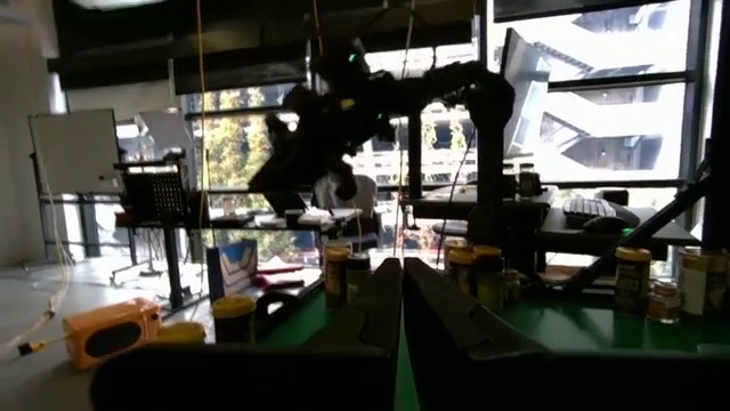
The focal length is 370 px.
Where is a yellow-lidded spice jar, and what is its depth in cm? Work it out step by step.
Pixel: (632, 257)
Endpoints: (633, 248), (633, 313)
Span in the image = 313 − 248 = 65 px
Physical span ≈ 10.9 cm
Distance = focal length × physical span / span in the image = 370 × 10.9 / 65 = 62.0 cm
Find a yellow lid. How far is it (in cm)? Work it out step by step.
Pixel: (234, 306)
Endpoints: (212, 306), (254, 306)
Span in the image = 254 − 212 = 42 px
Physical span ≈ 4.8 cm
Distance = focal length × physical span / span in the image = 370 × 4.8 / 42 = 42.3 cm
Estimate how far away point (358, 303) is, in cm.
7.4
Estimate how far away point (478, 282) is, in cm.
62.4
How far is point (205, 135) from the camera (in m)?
3.272
